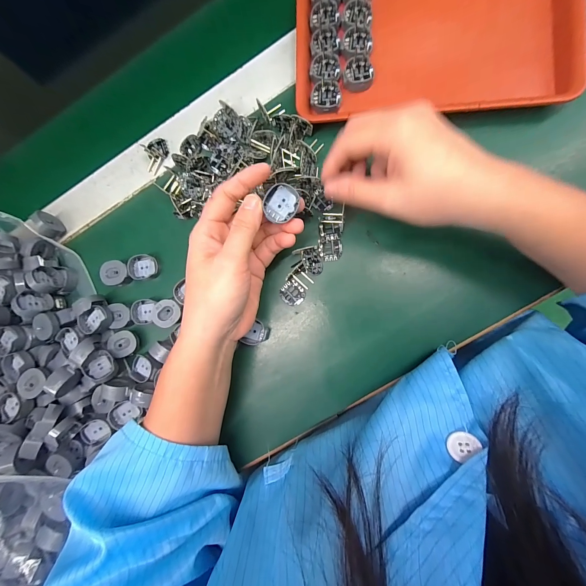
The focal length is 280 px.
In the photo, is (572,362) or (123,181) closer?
(572,362)

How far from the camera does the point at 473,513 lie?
151 mm

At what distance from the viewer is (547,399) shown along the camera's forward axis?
0.583 ft

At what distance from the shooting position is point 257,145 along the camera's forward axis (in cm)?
27.6

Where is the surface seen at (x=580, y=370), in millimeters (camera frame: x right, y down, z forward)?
(179, 48, 175)

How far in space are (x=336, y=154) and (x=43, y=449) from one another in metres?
0.371

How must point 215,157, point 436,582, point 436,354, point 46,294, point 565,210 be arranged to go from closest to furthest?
point 436,582 < point 565,210 < point 436,354 < point 215,157 < point 46,294

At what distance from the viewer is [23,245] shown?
0.285 metres

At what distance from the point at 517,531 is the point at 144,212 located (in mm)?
376

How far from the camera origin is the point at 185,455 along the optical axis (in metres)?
0.213

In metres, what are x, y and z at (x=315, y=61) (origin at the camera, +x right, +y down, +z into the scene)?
(0.022, -0.220, 0.266)

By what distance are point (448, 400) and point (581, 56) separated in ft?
0.975

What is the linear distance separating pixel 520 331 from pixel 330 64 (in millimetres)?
289

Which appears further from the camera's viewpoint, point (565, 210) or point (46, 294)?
point (46, 294)

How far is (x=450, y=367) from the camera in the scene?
21.5cm

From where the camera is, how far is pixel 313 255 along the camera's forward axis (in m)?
0.263

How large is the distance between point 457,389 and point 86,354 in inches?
12.44

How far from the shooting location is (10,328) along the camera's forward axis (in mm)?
271

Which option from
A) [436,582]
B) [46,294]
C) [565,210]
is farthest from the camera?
[46,294]

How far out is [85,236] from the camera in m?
0.310

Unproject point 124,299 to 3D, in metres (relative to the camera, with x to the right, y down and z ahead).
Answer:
(-0.183, 0.007, 0.305)

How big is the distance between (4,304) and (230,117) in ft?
0.948

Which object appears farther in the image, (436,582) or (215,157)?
(215,157)
